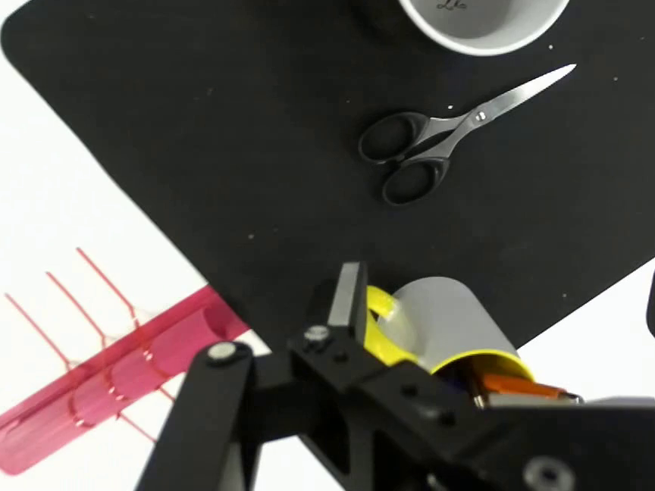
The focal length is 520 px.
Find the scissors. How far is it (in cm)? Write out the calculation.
Position in the image: (390, 143)
Edges: (394, 162), (575, 66)
Span in pixels = √((575 - 394)² + (162 - 66)²) = 205 px
Physical span ≈ 13.9 cm
Depth = focal length · physical span / span in pixels = 520 · 13.9 / 205 = 35.3 cm
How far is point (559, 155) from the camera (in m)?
0.37
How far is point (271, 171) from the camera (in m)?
0.33
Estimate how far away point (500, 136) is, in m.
0.35
